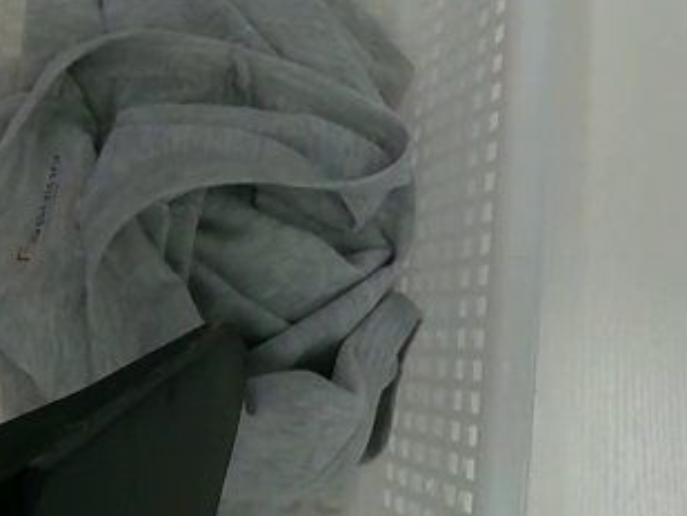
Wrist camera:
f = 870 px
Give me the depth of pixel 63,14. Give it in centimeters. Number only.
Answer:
31.7
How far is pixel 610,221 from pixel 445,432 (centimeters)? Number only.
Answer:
14.1
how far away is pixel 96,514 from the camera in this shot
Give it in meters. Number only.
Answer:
0.103
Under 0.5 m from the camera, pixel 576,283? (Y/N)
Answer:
Y
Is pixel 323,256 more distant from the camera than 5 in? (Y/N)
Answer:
Y
